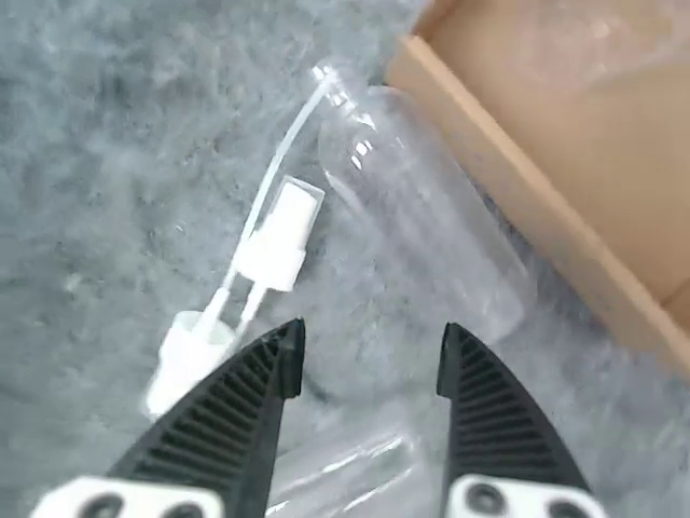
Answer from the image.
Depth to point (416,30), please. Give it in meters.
0.164 meters.

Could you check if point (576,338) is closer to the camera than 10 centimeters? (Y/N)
N.

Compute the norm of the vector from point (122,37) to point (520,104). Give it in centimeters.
16.9 centimeters.

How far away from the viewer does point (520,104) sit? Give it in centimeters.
21.3 centimeters.

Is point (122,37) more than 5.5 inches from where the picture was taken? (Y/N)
Y.

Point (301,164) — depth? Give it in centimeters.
20.6 centimeters.

